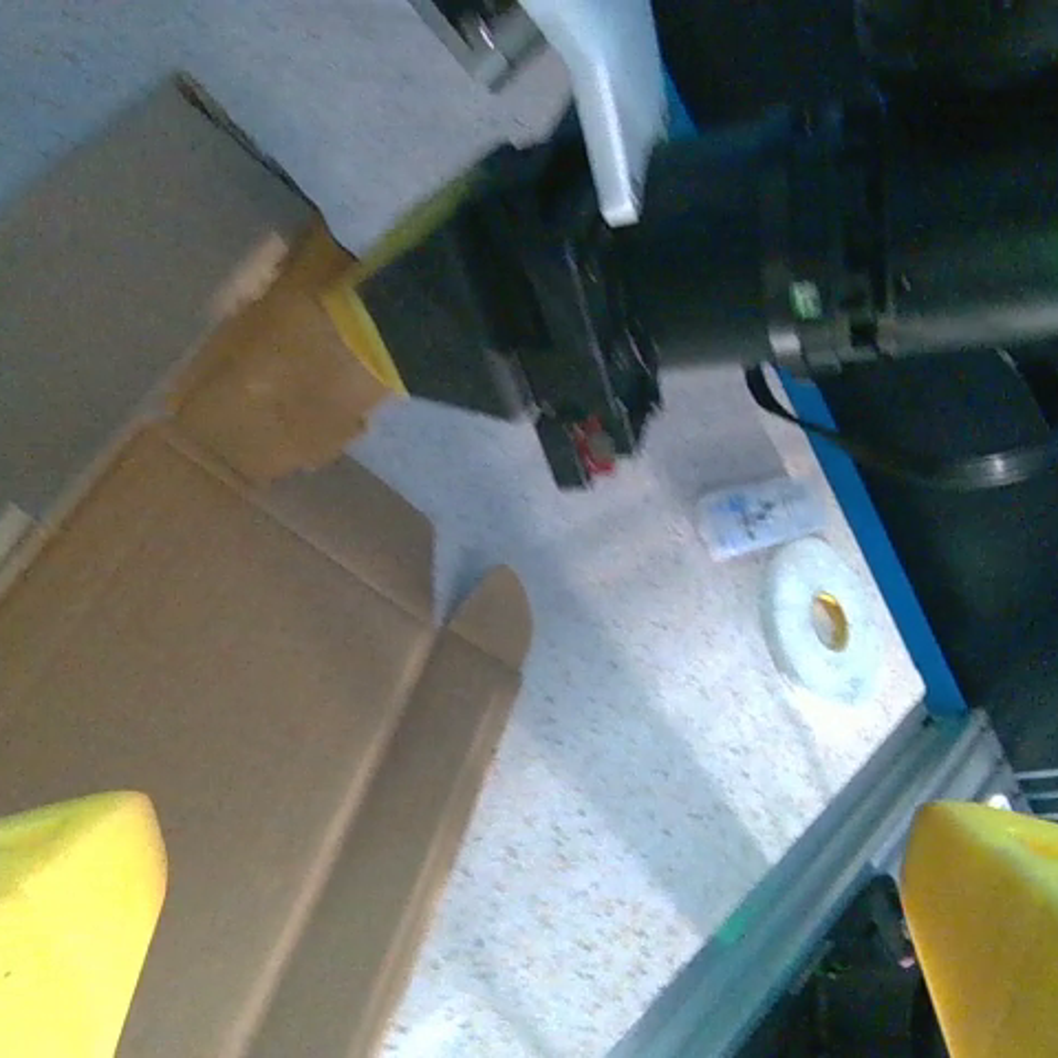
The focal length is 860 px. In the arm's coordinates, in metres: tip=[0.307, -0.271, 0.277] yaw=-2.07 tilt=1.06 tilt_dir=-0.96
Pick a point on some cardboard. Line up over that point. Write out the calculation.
Cardboard: pixel (217, 640)
Spot straight below the gripper: (45, 882)
Gap right in the picture ≈ 0.043 m
Gap up in the picture ≈ 0.092 m
Picture right, in the arm's axes = (cos(yaw), sin(yaw)) = (cos(-2.07), sin(-2.07)) = (-0.479, -0.878)
Picture up, in the arm's axes = (-sin(yaw), cos(yaw)) = (0.878, -0.479)
Move = gap right × picture right + gap up × picture up = 0.043 × (-0.479, -0.878) + 0.092 × (0.878, -0.479) = (0.060, -0.082) m
New position = tip + move = (0.307, -0.271) + (0.060, -0.082) = (0.367, -0.353) m
Length of the move = √(0.060² + (-0.082)²) = 0.102 m
Lined up to begin with (within 0.02 m)? 0.102 ≥ 0.02, so no
